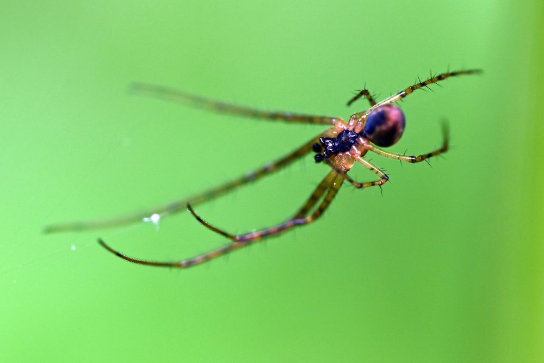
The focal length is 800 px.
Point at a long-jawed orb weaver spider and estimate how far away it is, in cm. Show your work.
Position in the image: (325, 148)
Edge pixels: (47, 229), (478, 69)
Size in the image = √((478 − 47)² + (229 − 69)²) = 460 px
Actual size ≈ 3.0 cm
Depth = focal length × actual size ÷ size in the image = 800 × 3.0 ÷ 460 = 5.2 cm
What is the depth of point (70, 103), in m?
0.07
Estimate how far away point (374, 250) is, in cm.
7.2
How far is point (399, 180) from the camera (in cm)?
7.2
